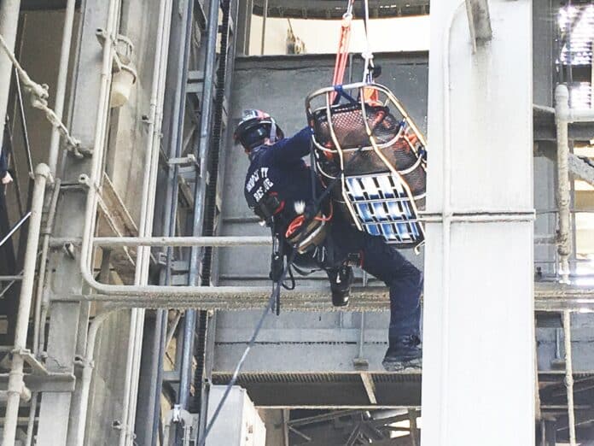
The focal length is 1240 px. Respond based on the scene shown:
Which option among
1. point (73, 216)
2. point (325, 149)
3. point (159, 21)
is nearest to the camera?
point (325, 149)

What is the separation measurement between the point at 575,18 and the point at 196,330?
741 centimetres

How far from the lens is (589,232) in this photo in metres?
19.9

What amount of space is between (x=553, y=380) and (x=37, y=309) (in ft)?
27.6

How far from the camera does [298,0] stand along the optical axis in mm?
20453

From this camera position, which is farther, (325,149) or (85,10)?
(85,10)

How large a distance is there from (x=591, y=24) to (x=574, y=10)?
0.34 metres

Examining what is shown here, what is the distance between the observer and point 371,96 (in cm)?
880

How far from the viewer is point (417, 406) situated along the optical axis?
18.2 metres

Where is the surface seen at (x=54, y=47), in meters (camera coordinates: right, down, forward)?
(-3.04, -2.19, 15.45)

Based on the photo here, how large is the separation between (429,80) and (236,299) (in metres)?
3.58

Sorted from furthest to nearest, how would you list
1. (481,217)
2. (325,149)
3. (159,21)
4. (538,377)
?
(538,377) → (159,21) → (325,149) → (481,217)

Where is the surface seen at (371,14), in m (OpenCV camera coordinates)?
(1.25, -3.47, 20.62)

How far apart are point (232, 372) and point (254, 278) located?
1.37 meters

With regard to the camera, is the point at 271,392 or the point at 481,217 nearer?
the point at 481,217

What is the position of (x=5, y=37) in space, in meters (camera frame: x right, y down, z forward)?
(-2.53, -1.61, 10.71)

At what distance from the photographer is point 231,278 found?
1762cm

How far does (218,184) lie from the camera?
58.2 ft

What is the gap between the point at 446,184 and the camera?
7215 mm

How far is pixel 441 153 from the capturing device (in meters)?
7.33

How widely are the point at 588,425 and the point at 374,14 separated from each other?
7.45m

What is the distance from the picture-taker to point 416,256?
17375 mm

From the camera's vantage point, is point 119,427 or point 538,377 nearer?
point 119,427
